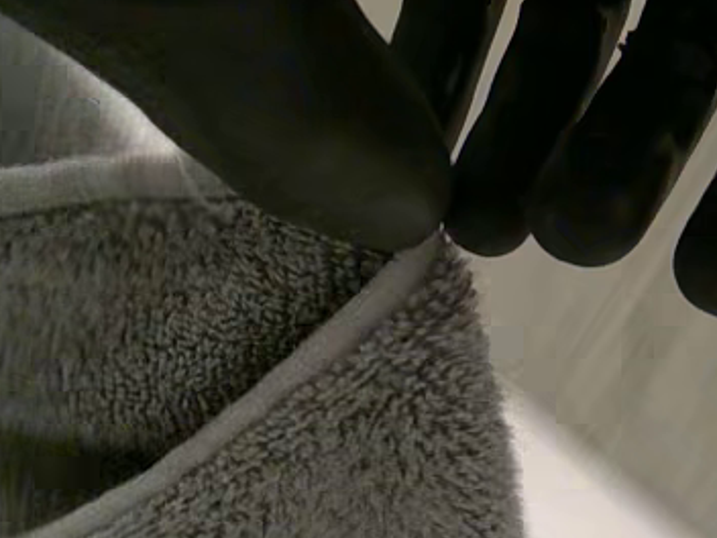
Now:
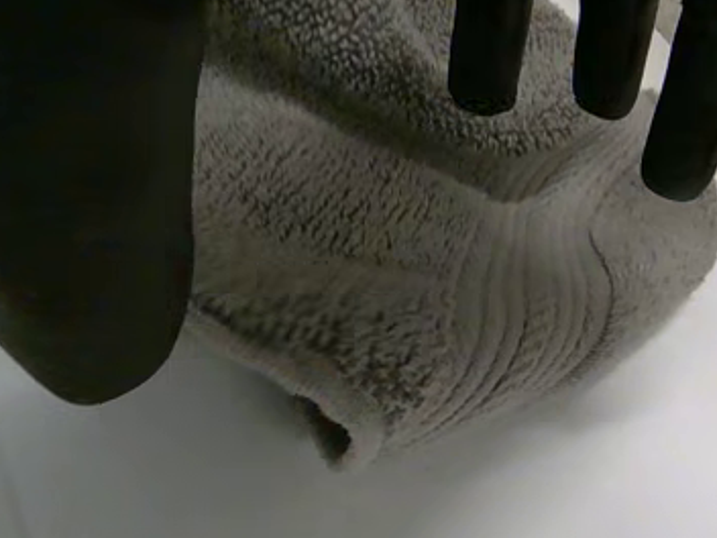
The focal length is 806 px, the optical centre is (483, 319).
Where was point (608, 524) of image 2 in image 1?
out of view
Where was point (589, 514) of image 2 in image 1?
out of view
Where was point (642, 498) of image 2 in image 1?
out of view
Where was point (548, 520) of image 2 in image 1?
out of view
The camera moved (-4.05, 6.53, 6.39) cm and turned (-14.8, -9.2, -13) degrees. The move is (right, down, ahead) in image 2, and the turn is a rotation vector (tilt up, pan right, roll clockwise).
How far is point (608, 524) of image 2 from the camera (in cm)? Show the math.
Same point in image 1: out of view, so can't triangulate
Depth by eye ≈ 22.2 cm
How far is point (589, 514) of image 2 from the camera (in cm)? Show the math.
Same point in image 1: out of view, so can't triangulate
Depth by eye ≈ 22.1 cm
